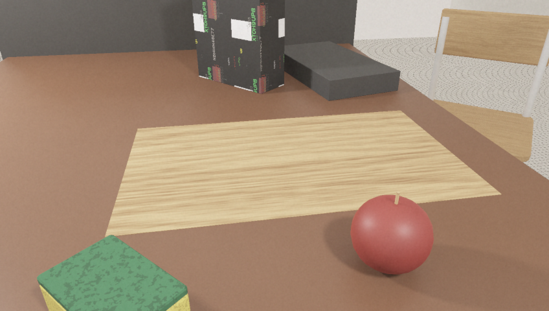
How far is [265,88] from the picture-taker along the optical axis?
0.703 m

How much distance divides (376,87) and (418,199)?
0.325 metres

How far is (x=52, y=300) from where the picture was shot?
0.261 metres

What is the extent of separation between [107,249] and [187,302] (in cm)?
7.4

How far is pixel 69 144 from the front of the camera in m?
0.530

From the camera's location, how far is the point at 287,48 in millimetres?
840

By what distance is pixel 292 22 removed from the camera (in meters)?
0.994

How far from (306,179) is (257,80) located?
11.65 inches

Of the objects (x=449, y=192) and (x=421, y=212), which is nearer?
(x=421, y=212)

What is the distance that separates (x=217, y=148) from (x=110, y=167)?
130mm

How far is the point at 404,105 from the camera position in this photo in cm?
65.2

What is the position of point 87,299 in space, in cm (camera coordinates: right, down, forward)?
(-11.6, 8.9, 25.0)

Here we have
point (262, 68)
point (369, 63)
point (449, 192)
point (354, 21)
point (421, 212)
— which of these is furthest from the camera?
point (354, 21)

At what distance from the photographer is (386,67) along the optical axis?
0.716m

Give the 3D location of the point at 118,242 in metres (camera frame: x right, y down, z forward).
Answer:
(-0.115, 0.064, 0.296)

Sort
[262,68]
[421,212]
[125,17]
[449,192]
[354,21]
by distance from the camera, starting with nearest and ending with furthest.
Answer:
[421,212], [449,192], [262,68], [125,17], [354,21]

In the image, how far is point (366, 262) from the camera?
0.312 meters

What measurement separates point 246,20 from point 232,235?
1.361 ft

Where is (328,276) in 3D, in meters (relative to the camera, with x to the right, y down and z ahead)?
(0.043, 0.097, 0.320)

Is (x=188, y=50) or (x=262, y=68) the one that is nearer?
(x=262, y=68)

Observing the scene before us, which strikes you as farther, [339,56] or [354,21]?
[354,21]

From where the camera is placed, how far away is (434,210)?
1.306 ft

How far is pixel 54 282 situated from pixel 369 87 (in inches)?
22.10
